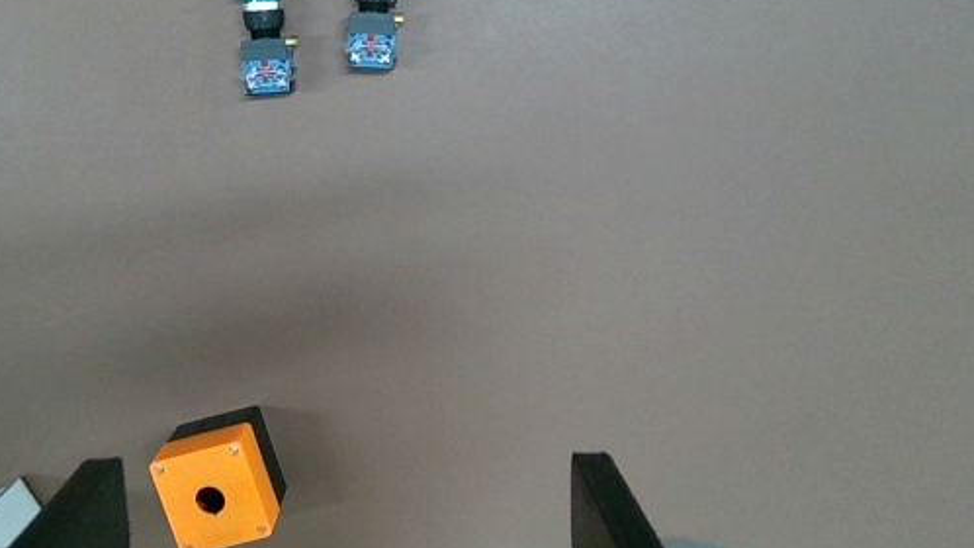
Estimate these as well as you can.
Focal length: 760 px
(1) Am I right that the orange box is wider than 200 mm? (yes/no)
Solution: No.
